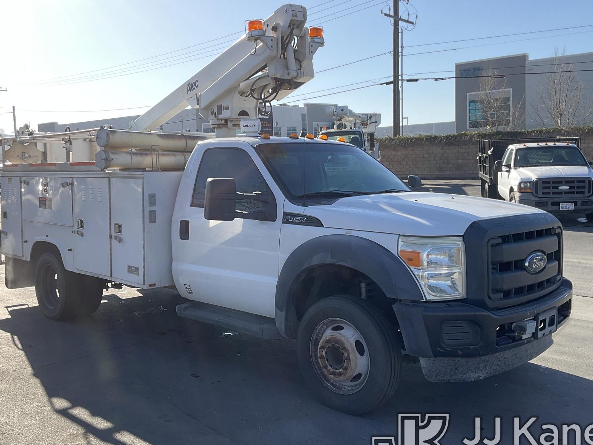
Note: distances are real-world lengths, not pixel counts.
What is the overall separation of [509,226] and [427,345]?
1.03m

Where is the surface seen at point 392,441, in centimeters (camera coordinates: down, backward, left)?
(148, -412, -64)

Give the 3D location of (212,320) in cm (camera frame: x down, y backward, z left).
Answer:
(86, -529, 74)

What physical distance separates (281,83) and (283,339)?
12.8 ft

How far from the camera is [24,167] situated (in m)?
7.55

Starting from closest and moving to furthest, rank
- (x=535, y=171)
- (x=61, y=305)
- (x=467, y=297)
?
(x=467, y=297) < (x=61, y=305) < (x=535, y=171)

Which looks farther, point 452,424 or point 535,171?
point 535,171

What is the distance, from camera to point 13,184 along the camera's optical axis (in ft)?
25.3

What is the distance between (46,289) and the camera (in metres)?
7.34

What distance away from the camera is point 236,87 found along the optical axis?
8.39 metres

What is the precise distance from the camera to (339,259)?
4.36 m

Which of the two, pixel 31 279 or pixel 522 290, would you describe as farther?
pixel 31 279

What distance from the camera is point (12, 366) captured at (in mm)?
5662

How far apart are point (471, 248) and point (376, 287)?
82 centimetres

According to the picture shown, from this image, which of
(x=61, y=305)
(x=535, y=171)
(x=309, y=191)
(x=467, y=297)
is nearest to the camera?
(x=467, y=297)

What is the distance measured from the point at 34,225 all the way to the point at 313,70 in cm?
423

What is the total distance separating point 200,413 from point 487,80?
5222cm

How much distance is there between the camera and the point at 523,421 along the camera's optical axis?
4.41 meters

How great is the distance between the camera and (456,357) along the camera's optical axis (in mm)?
4016

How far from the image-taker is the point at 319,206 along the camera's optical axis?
4729mm

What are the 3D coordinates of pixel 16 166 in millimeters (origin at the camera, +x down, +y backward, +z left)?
(-734, -7777, 3682)

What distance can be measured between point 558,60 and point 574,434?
51.5 m

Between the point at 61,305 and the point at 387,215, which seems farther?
the point at 61,305
